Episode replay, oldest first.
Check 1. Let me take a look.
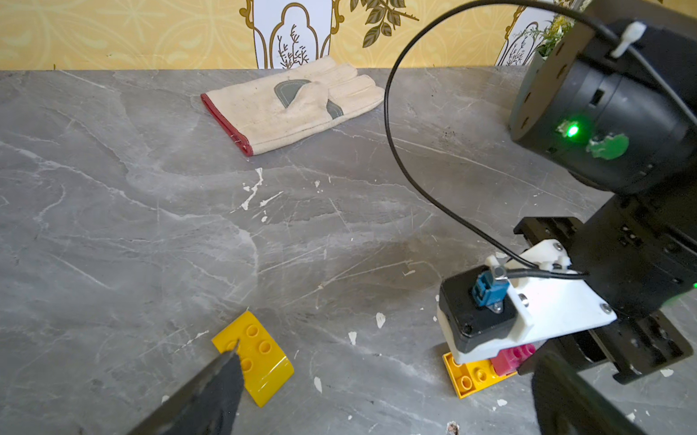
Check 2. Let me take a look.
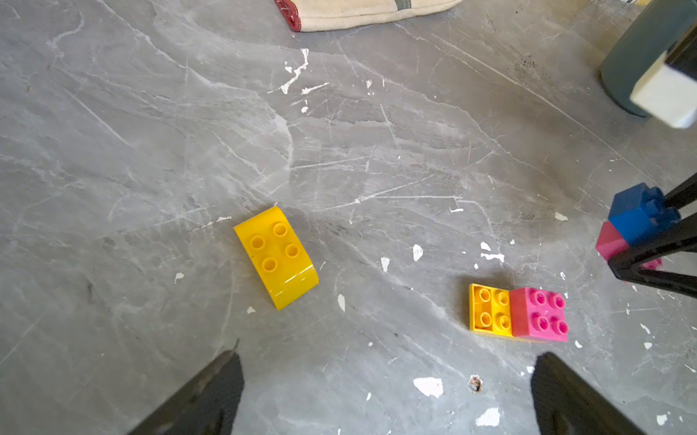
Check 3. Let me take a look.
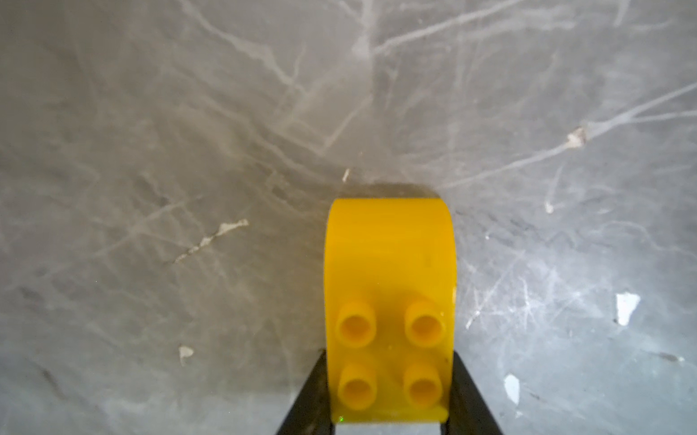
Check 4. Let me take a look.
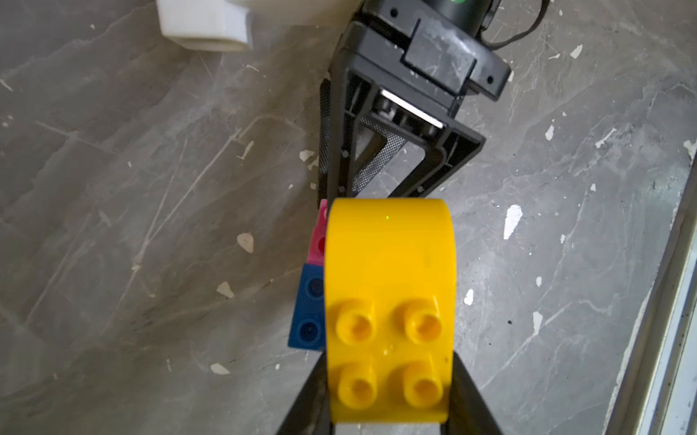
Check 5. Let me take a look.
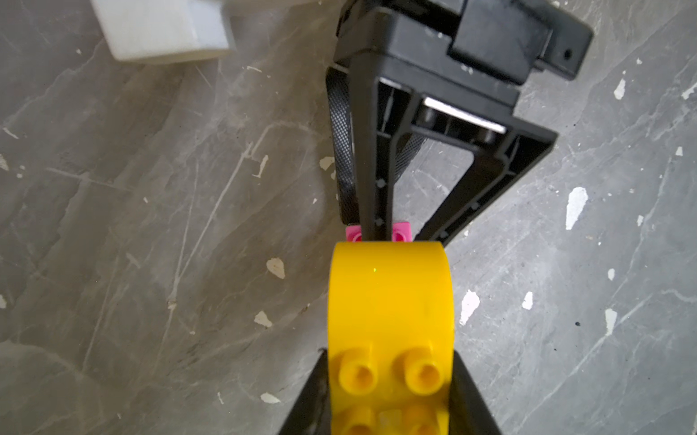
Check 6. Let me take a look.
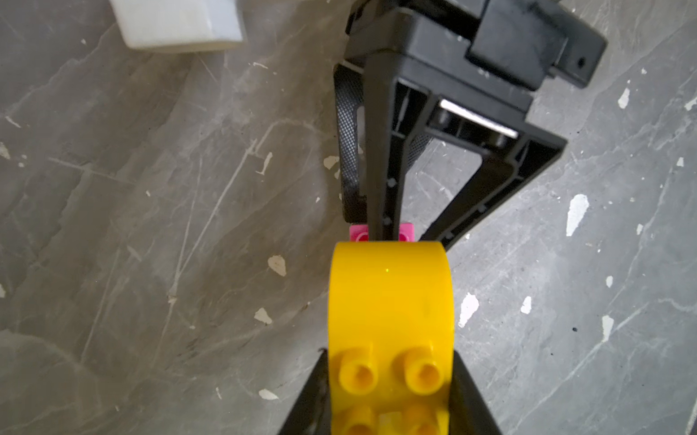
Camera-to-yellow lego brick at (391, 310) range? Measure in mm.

It's roughly 74 millimeters from the lens.

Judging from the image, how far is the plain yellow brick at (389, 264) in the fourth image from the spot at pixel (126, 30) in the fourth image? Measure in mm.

Somewhere around 249 millimeters.

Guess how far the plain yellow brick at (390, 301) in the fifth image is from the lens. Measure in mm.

Approximately 75 millimeters.

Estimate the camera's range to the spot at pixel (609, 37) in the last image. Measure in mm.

I'd say 172 millimeters.

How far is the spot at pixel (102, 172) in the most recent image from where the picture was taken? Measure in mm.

Depth: 194 millimeters.

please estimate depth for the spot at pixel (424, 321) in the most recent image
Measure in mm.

I'd estimate 73 millimeters.

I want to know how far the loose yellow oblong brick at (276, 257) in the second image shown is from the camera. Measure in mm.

It's 207 millimeters away.

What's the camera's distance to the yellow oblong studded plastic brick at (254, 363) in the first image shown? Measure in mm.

Estimated at 239 millimeters.

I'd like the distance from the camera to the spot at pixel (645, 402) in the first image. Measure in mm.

Somewhere near 264 millimeters.

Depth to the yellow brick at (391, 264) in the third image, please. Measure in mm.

72 millimeters, roughly.

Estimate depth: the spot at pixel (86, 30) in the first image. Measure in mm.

Close to 422 millimeters.

